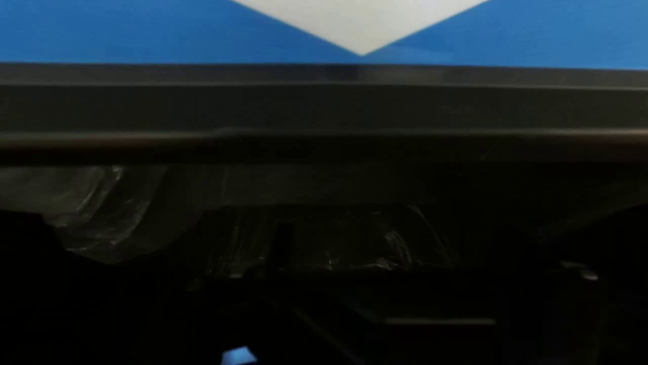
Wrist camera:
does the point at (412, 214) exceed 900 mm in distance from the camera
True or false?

False

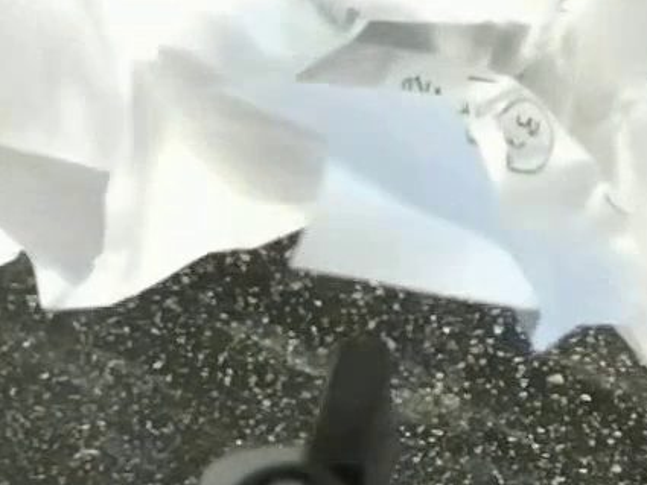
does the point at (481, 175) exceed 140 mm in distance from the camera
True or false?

True

